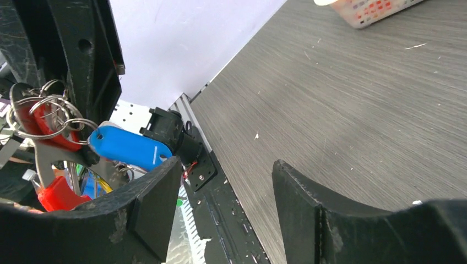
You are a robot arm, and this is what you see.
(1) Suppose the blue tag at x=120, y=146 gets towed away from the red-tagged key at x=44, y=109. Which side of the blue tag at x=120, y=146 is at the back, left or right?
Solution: left
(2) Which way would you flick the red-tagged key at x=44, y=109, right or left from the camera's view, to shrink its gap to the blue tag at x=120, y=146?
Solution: right
